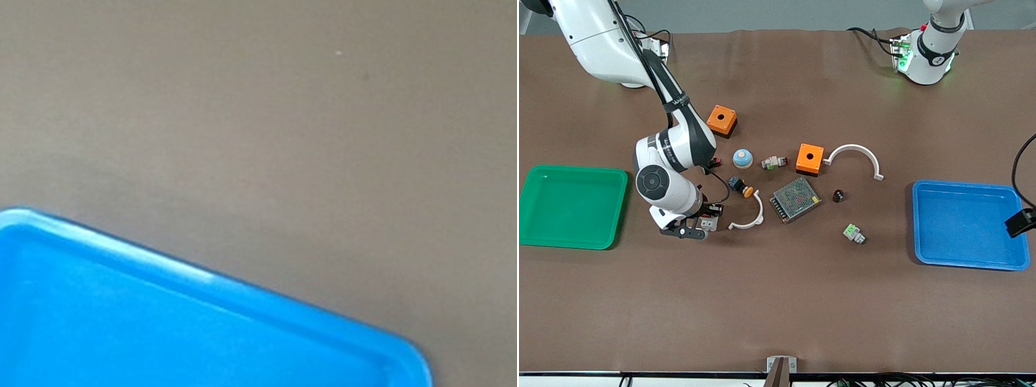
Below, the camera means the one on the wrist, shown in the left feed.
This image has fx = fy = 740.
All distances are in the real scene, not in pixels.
straight-line distance the spot at column 500, row 385 to the spot at column 230, row 270	20.5 centimetres
viewer distance to the spot at column 103, row 280	52.0 centimetres
3D dist the spot at column 502, row 212 to the spot at column 124, row 53	28.8 centimetres
distance from camera to the spot at column 500, row 385	50.2 centimetres
the spot at column 124, row 53 distance from viewpoint	53.1 centimetres
measured depth of the spot at column 374, row 231	51.4 centimetres
